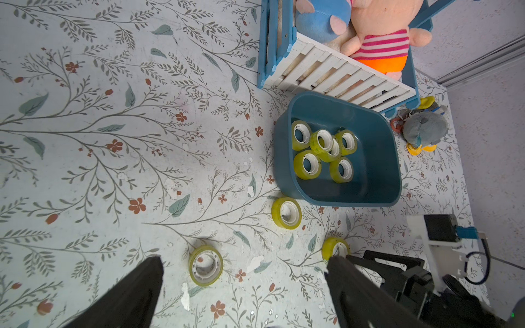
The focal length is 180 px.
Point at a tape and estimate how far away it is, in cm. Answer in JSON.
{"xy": [205, 263], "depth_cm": 24.8}
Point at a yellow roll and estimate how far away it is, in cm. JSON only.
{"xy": [287, 214], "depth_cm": 30.5}
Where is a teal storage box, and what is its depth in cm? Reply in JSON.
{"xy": [372, 189], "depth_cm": 38.0}
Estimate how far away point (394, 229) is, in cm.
41.4
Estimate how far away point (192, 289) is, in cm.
23.6
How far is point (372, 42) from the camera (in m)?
0.33
